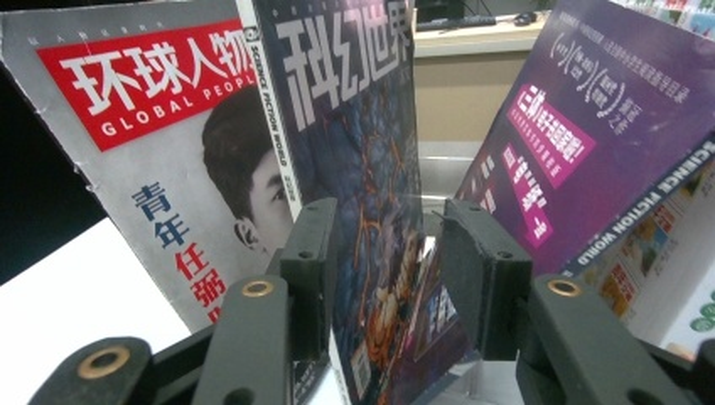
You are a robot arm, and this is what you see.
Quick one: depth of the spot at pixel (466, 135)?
148.2 centimetres
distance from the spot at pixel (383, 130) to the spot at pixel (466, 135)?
132.6 centimetres
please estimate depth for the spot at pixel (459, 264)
8.9 centimetres
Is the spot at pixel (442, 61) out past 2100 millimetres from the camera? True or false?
False
